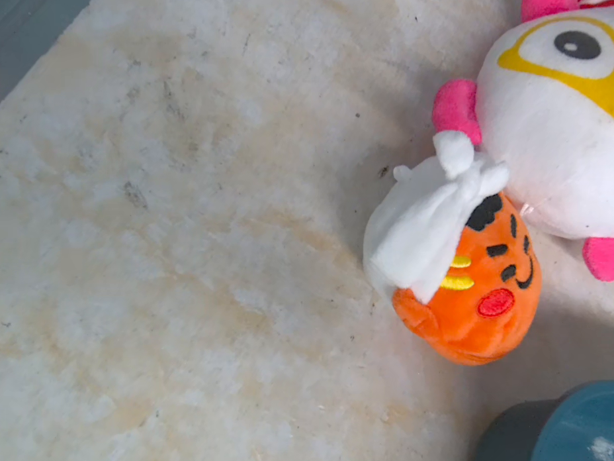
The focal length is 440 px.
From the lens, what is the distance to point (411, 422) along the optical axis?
0.215 meters

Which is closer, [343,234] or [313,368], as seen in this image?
[313,368]

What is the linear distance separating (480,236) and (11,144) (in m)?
0.209

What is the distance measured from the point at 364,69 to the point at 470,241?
0.433 ft

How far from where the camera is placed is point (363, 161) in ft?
0.834

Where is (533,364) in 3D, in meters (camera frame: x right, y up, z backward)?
(0.133, -0.073, -0.236)

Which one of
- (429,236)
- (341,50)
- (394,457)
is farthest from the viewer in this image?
(341,50)

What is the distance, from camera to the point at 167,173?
23.4 cm

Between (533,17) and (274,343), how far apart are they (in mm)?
217

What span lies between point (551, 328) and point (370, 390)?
0.397ft

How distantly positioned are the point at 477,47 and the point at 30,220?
265 mm

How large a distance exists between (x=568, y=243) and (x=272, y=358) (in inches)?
7.74

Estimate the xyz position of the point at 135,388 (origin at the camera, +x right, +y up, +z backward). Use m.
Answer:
(-0.073, -0.066, -0.202)

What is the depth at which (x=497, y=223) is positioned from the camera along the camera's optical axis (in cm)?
19.1

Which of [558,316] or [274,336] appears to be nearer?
[274,336]

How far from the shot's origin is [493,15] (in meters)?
0.305

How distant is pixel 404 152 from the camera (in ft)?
0.856

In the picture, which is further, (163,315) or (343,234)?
(343,234)

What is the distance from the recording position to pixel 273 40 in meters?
0.267

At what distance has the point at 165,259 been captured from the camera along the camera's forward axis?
22.1 centimetres

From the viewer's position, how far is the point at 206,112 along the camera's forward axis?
24.7cm

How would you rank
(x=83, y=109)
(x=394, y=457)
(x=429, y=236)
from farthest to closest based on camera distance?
(x=83, y=109) → (x=394, y=457) → (x=429, y=236)

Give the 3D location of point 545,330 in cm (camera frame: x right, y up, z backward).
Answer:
(14.4, -5.6, -24.4)
